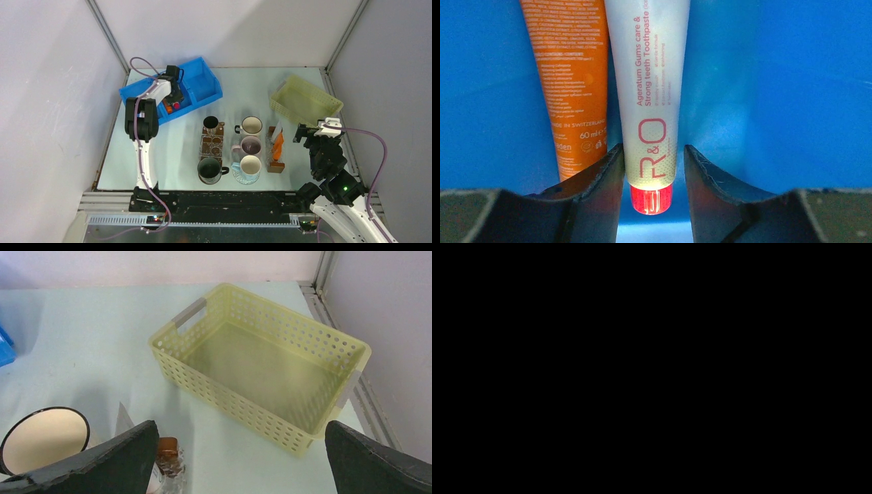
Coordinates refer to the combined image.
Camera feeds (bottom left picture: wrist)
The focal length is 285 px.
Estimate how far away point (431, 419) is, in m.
0.420
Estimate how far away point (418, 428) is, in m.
0.448
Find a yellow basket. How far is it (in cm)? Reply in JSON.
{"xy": [236, 402], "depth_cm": 39.1}
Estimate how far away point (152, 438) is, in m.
0.140
